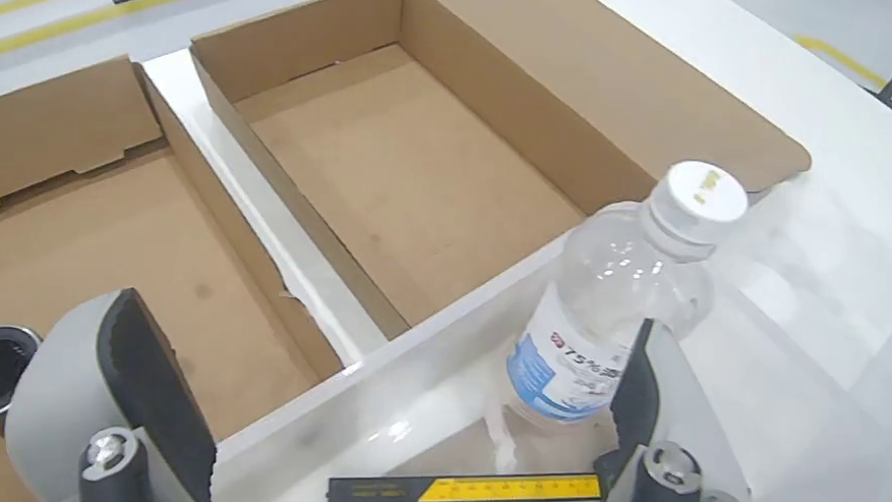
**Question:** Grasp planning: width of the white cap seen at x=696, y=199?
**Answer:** 2.8 cm

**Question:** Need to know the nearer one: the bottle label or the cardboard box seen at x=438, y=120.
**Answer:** the bottle label

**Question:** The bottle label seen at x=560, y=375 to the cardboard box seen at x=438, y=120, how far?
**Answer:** 28.8 cm

